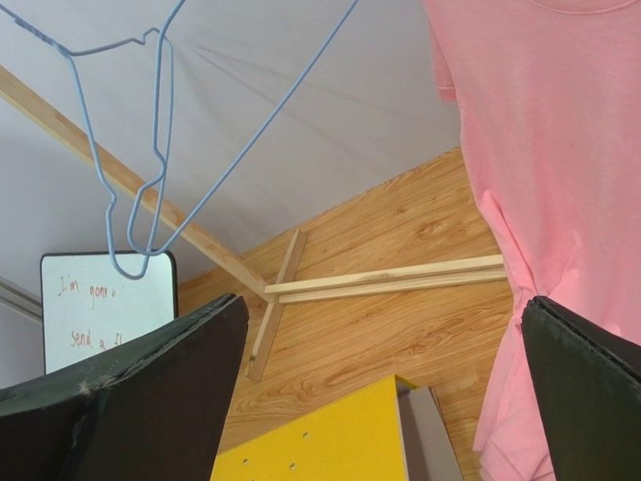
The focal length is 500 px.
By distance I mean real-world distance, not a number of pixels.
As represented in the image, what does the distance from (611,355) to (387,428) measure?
0.438 meters

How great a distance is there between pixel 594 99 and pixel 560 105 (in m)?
0.040

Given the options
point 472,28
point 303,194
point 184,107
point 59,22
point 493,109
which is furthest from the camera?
point 303,194

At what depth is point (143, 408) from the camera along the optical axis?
9.4 centimetres

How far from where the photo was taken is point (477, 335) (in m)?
0.595

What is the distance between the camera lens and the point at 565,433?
10.6cm

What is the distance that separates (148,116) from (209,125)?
0.286ft

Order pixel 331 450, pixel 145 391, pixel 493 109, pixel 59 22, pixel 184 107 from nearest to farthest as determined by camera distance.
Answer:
1. pixel 145 391
2. pixel 493 109
3. pixel 331 450
4. pixel 59 22
5. pixel 184 107

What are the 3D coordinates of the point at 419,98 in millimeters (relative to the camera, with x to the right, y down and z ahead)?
(154, -219, 762)

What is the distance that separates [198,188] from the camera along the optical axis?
0.889m

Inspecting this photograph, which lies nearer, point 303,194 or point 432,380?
point 432,380

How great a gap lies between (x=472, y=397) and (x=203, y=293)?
0.597 meters

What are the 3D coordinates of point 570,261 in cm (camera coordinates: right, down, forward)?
(27.1, 2.3, 51.4)

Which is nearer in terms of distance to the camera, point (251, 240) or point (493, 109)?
point (493, 109)

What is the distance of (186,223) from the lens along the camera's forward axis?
2.292 ft

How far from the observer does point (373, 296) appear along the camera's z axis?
0.733 m

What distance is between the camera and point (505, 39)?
39.6 cm

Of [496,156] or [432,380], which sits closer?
[496,156]

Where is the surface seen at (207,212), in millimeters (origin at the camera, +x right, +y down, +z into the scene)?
(-198, -50, 925)

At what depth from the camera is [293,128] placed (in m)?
0.803

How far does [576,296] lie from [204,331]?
48.8 cm

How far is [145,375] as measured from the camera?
9.4cm

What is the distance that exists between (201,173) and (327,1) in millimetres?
352
